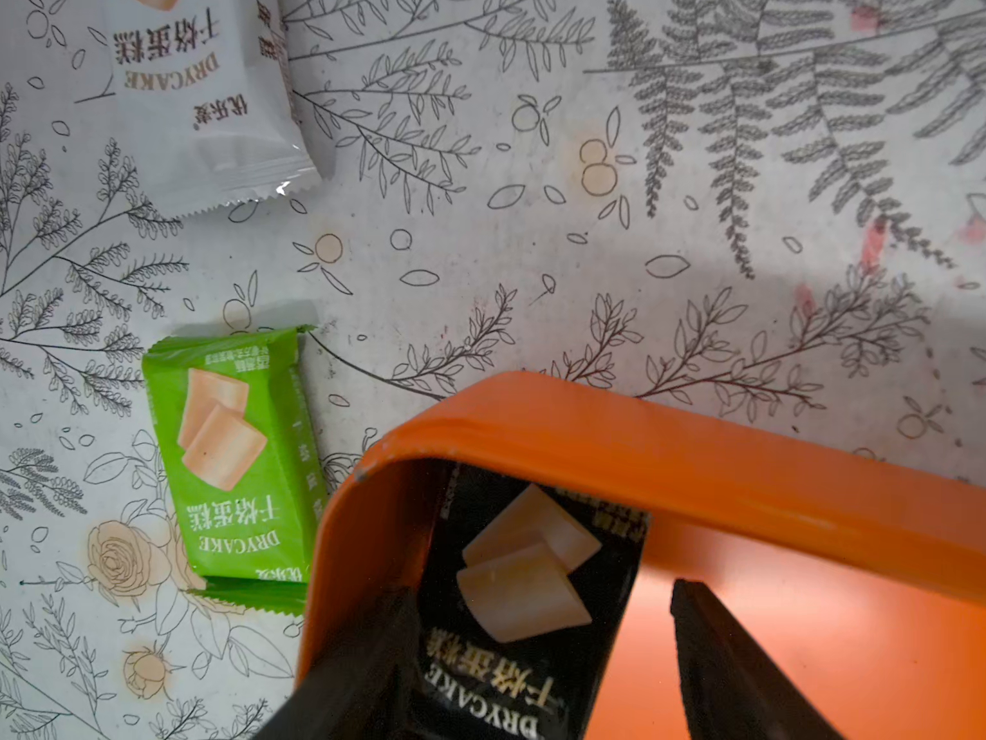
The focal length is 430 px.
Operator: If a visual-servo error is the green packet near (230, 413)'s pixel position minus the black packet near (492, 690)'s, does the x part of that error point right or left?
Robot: left
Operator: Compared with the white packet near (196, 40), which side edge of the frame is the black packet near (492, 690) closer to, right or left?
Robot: right
